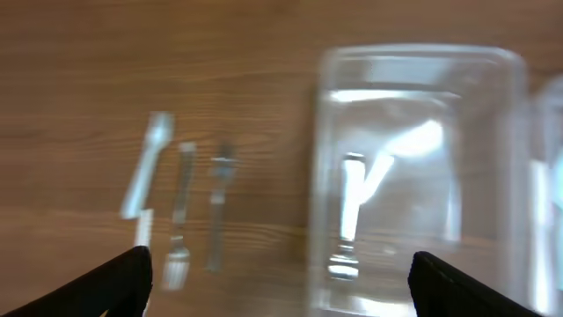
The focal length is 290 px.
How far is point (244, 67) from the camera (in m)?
0.410
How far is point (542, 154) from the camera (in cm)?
34.5
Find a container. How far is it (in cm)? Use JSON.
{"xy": [423, 109], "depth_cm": 37.1}
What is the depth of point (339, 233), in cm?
37.2
